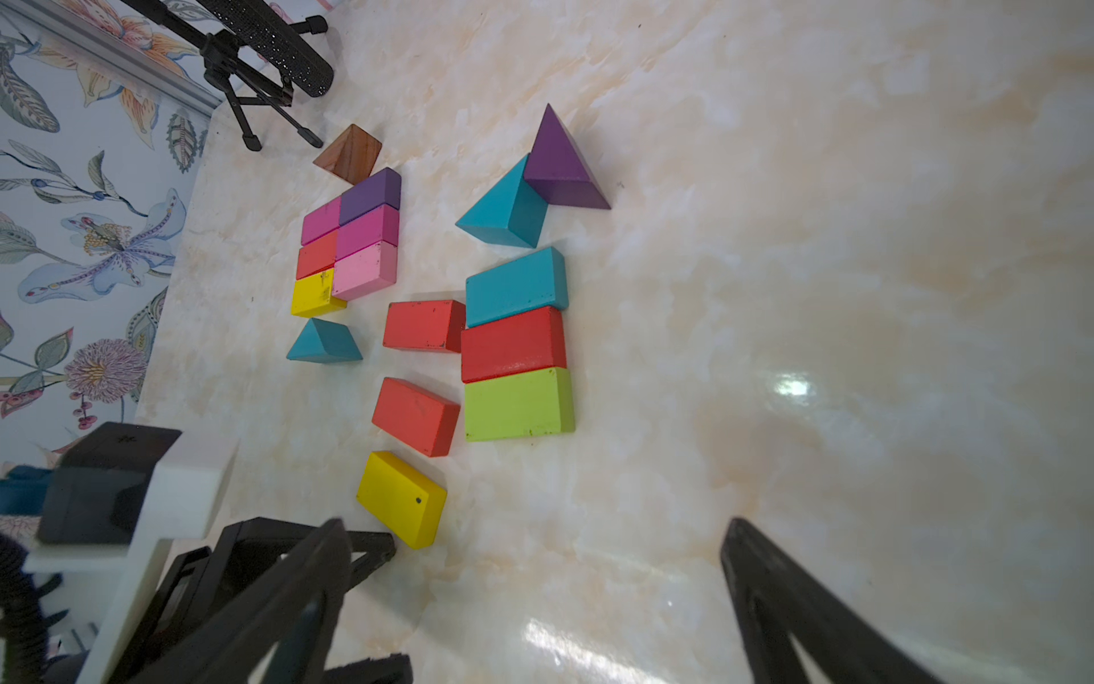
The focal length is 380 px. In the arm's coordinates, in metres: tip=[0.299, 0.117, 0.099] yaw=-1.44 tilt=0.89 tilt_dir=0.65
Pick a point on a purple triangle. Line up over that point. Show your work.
Purple triangle: pixel (556, 169)
Where the gripper would land: (642, 503)
Offset right in the image ≈ -0.025 m
Offset up in the image ≈ 0.149 m
Image right, in the arm's axes = (cos(yaw), sin(yaw)) = (cos(-1.44), sin(-1.44)) = (0.130, -0.991)
Image up, in the arm's axes = (-sin(yaw), cos(yaw)) = (0.991, 0.130)
Move = offset right × image right + offset up × image up = -0.025 × (0.130, -0.991) + 0.149 × (0.991, 0.130) = (0.144, 0.044) m
Goal = tip + move = (0.299, 0.117) + (0.144, 0.044) = (0.443, 0.161) m
Distance to move = √(0.144² + 0.044²) = 0.151 m
Lined up before the move (within 0.02 m)? 0.151 ≥ 0.02, so no
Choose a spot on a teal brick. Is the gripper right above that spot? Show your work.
Teal brick: pixel (522, 286)
Where the gripper would land: (642, 503)
Offset right in the image ≈ -0.054 m
Offset up in the image ≈ 0.101 m
Image right, in the arm's axes = (cos(yaw), sin(yaw)) = (cos(-1.44), sin(-1.44)) = (0.130, -0.991)
Image up, in the arm's axes = (-sin(yaw), cos(yaw)) = (0.991, 0.130)
Move = offset right × image right + offset up × image up = -0.054 × (0.130, -0.991) + 0.101 × (0.991, 0.130) = (0.093, 0.067) m
Goal = tip + move = (0.299, 0.117) + (0.093, 0.067) = (0.392, 0.184) m
Distance to move = √(0.093² + 0.067²) = 0.115 m
Lined up (within 0.02 m)? 0.115 ≥ 0.02, so no
